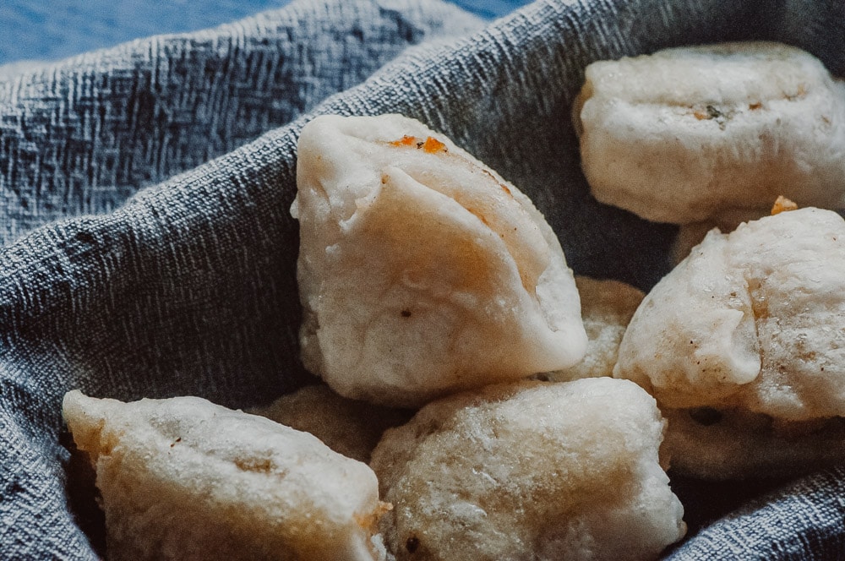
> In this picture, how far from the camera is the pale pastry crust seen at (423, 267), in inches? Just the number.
9.5
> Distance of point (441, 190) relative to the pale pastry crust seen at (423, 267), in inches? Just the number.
0.6
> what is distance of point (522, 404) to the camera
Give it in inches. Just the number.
9.6
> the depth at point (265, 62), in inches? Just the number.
12.6
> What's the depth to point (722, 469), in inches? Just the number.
10.2
